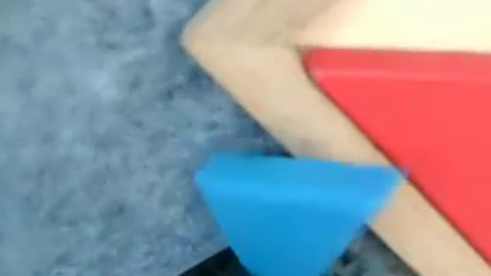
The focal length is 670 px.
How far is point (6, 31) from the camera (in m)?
0.09
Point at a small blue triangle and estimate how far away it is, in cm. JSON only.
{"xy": [288, 214], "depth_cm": 9.7}
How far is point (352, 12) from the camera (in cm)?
9.3
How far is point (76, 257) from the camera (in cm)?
11.5
